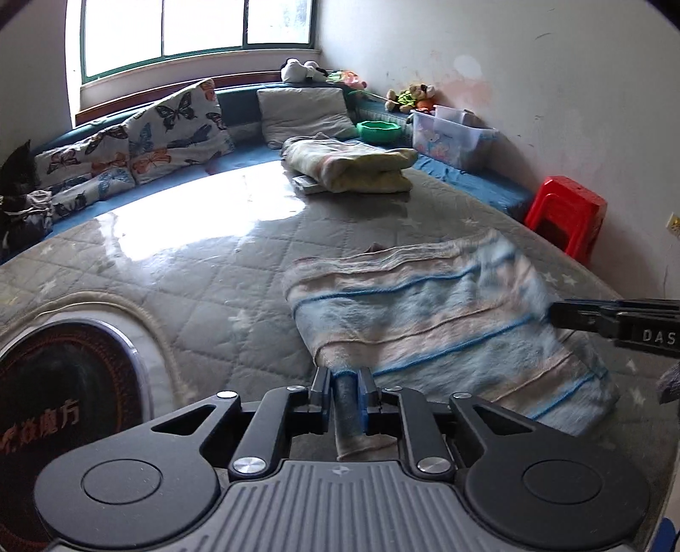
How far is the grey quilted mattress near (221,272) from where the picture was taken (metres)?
0.280 m or so.

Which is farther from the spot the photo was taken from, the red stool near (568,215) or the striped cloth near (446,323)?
the red stool

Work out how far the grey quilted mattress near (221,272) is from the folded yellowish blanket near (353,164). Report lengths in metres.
Looks like 0.228 m.

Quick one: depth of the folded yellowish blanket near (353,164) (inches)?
Estimated at 15.4 in.

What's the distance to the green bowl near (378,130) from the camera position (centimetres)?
The camera is 164.7 cm from the green bowl near (378,130).

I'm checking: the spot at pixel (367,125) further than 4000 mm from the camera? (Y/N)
N

